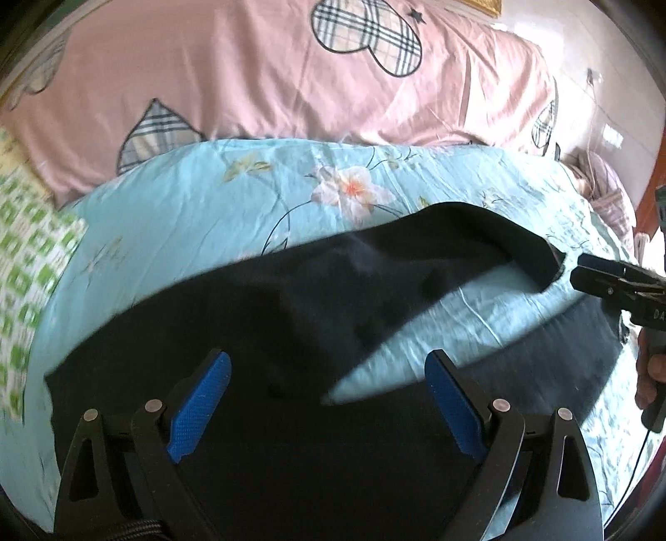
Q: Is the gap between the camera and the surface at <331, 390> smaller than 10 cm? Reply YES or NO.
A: NO
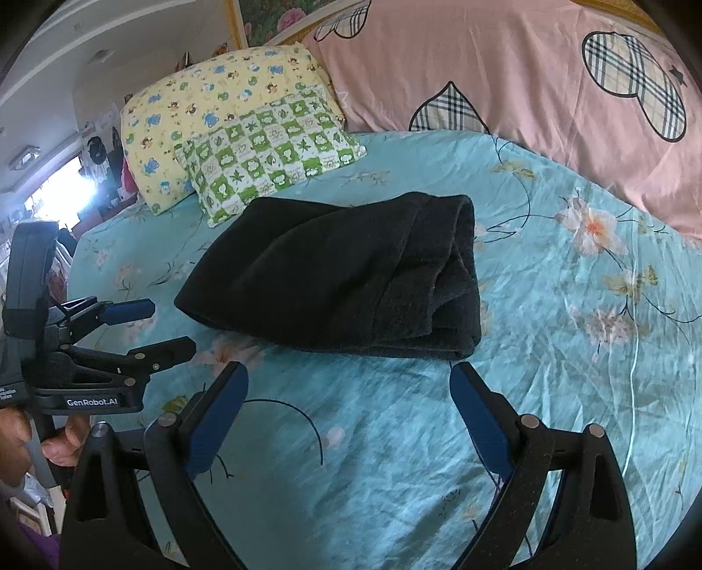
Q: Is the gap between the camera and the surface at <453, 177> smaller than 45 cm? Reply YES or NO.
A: YES
